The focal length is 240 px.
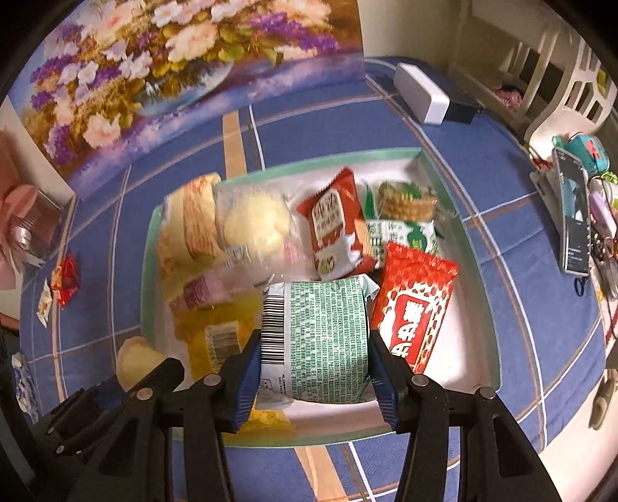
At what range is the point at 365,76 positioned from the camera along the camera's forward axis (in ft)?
0.966

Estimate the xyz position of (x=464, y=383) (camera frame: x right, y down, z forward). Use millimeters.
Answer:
(130, 96, 156)

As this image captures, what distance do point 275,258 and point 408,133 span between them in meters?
0.227

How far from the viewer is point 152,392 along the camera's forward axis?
6.2 centimetres

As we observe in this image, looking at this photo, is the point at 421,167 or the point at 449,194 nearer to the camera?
the point at 449,194

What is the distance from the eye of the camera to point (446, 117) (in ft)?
0.789

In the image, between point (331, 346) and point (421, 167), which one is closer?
point (331, 346)

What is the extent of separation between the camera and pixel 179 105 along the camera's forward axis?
0.835 feet

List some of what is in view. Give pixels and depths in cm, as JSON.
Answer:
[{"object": "brown-red packet", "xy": [338, 224], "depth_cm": 16.6}, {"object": "green-printed packet", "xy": [323, 336], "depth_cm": 10.2}, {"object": "red packet", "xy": [413, 305], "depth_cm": 15.8}]

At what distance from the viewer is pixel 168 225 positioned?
0.147m

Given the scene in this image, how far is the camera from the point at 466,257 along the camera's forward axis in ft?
0.560

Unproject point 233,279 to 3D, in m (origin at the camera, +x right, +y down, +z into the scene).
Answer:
(-0.061, 0.006, 0.176)

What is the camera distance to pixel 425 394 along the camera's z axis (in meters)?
0.066

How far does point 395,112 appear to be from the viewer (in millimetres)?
259

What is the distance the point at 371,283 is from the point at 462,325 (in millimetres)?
121

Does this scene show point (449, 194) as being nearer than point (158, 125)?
Yes

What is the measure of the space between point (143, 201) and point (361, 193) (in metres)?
0.290

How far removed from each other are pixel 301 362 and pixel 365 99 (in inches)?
13.65
